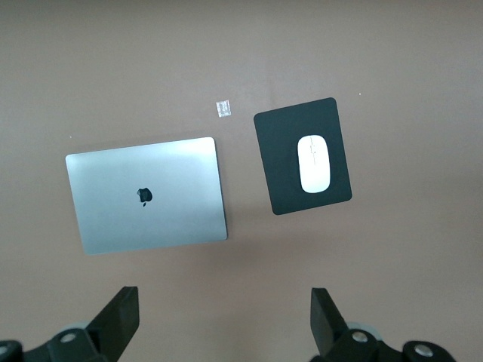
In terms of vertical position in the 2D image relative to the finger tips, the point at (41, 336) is further down.
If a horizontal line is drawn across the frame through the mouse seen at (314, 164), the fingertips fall below it.
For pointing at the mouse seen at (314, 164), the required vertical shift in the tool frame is up.
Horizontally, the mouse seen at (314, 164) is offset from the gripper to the right.
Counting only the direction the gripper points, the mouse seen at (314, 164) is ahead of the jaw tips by 16.2 inches.
